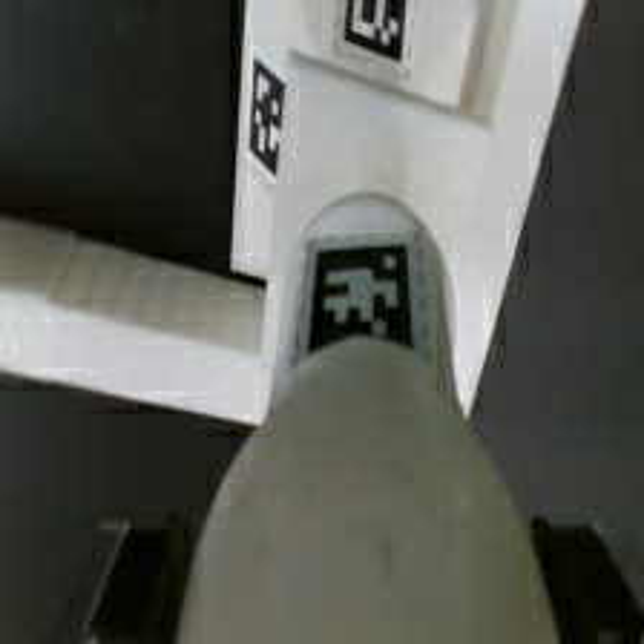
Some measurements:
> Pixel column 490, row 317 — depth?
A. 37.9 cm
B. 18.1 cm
B.
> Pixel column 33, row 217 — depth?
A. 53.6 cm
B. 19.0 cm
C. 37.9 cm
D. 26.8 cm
B.
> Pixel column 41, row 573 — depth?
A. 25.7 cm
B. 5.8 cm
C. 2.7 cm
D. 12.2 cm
A.
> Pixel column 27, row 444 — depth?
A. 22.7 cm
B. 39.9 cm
A.
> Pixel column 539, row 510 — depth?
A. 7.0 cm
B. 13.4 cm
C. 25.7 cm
C.
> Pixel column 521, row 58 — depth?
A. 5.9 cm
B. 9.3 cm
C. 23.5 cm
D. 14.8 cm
D.
